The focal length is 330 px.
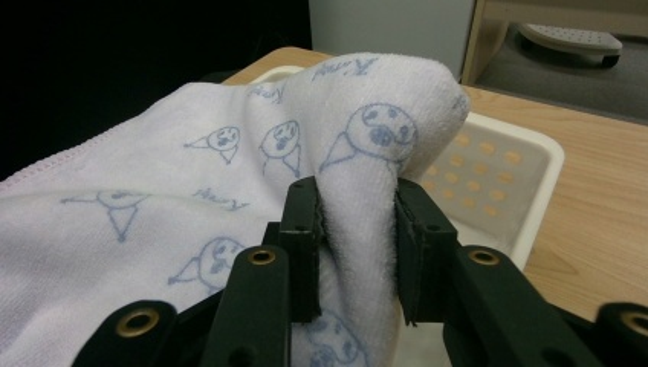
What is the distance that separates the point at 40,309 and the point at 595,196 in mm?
326

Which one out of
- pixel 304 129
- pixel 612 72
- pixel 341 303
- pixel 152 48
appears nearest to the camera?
pixel 341 303

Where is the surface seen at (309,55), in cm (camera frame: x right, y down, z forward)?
(-2.0, -17.9, 46.6)

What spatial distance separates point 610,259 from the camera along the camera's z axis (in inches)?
8.38

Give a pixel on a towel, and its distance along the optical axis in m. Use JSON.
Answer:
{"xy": [359, 230], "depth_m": 0.087}

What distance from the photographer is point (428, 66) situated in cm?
9.7

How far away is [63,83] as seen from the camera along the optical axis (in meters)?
0.755

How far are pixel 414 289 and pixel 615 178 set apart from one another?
0.278m

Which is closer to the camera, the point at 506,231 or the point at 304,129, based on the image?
the point at 304,129

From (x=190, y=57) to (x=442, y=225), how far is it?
1.087 metres

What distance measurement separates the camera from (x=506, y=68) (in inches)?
58.20

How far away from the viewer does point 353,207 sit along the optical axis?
0.088 metres

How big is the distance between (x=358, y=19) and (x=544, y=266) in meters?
1.291

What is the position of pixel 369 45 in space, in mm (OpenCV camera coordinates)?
(188, -568, 1364)

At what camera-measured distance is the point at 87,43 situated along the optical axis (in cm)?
76.5

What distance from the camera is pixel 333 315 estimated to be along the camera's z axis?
0.085m

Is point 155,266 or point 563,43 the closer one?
point 155,266

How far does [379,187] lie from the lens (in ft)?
0.294
